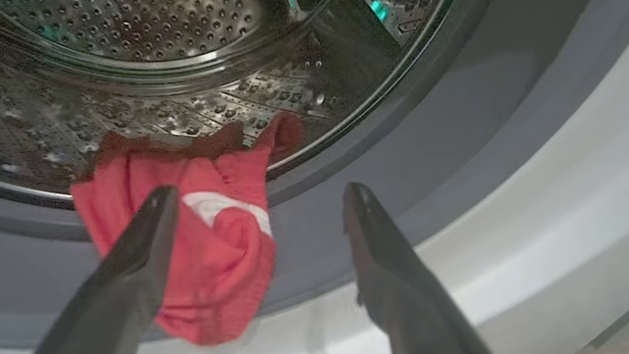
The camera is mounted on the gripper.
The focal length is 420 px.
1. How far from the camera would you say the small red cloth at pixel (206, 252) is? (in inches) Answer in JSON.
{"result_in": 7.7}
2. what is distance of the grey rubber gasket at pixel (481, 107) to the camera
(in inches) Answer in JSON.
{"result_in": 6.8}
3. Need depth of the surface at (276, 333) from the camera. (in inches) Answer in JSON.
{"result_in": 10.6}
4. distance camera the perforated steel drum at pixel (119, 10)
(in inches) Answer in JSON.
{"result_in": 17.7}
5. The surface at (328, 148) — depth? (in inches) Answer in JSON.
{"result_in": 9.3}
